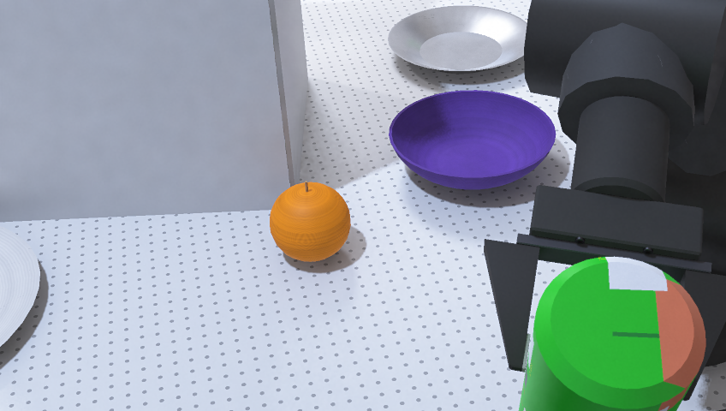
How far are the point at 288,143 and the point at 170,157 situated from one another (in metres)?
0.111

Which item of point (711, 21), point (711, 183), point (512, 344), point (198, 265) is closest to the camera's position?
point (512, 344)

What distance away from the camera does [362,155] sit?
3.320 feet

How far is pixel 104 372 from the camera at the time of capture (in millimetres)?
773

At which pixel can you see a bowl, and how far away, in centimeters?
(472, 138), 101.9 centimeters

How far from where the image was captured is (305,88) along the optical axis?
110.4 centimetres

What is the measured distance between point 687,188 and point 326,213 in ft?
0.992

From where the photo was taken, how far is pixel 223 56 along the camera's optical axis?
2.766 ft

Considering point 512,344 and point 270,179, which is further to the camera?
point 270,179

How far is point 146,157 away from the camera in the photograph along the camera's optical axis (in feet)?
2.969

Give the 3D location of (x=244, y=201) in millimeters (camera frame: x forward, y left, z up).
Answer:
(935, 115, 4)

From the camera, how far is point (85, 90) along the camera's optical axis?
862 mm

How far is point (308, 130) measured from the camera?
3.470ft

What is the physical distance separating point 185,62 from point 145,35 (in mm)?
41

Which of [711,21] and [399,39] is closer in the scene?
[711,21]

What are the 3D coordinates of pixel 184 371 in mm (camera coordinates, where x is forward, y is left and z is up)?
(770, 143, -132)

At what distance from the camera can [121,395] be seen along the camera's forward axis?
0.752 meters

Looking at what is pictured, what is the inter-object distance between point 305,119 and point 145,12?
29.3cm
